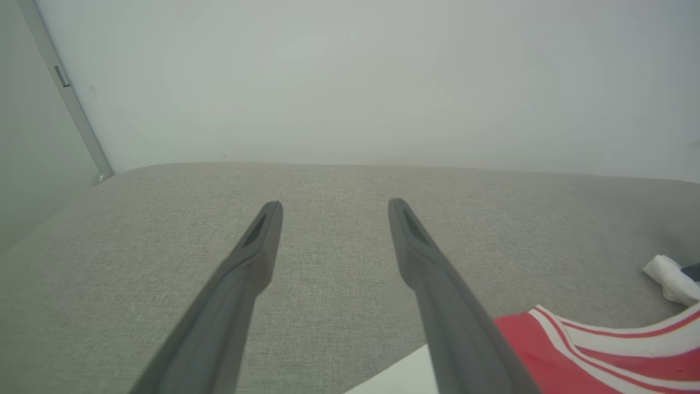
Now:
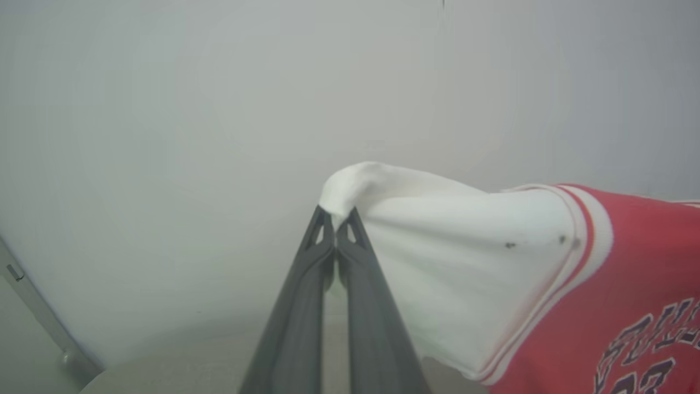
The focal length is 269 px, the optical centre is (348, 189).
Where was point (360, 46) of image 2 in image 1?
out of view
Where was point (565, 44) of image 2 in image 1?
out of view
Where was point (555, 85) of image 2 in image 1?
out of view
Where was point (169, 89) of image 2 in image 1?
out of view
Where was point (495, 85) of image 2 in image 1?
out of view
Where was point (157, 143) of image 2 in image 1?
out of view
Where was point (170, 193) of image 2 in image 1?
[192, 21]
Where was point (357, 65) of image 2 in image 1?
out of view
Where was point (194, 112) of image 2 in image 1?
out of view
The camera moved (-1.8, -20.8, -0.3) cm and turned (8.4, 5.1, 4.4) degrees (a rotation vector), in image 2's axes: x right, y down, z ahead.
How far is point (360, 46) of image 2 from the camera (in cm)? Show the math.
Match in image 1: out of view, so can't triangulate
Depth ≈ 40.8 cm
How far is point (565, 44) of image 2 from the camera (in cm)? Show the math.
Match in image 1: out of view, so can't triangulate
Depth ≈ 44.4 cm
